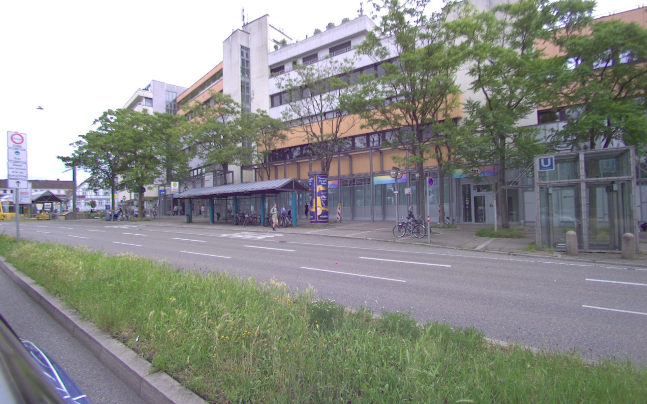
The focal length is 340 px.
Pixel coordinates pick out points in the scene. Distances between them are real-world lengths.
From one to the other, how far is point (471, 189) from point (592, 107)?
16.1 metres

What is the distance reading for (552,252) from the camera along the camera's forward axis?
11825 mm

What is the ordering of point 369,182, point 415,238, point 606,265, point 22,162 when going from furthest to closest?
point 369,182 → point 415,238 → point 22,162 → point 606,265

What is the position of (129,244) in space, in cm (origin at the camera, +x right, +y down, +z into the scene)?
(-882, 197, 1566)

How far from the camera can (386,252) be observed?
13.2m

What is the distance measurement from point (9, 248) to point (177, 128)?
108 ft

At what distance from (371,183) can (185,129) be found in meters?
19.1

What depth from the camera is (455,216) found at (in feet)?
91.9

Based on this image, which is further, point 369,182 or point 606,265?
point 369,182

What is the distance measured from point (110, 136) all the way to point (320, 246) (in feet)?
109

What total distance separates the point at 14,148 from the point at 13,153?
21 centimetres

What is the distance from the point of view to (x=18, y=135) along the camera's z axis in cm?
1215

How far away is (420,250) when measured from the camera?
13.9 metres

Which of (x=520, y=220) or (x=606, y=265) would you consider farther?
(x=520, y=220)

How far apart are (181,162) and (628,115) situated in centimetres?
3478

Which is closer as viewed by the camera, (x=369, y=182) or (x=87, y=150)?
(x=369, y=182)

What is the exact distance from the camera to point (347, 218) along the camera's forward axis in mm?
33983

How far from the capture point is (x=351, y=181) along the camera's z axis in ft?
110

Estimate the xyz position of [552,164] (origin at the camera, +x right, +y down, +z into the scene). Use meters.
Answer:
(8.49, -1.28, 12.19)

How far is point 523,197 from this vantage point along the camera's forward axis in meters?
25.0

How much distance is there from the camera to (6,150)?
11807mm

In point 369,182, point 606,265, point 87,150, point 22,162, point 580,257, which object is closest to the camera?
point 606,265

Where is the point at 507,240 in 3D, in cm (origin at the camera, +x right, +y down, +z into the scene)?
(890, 184, 1580)
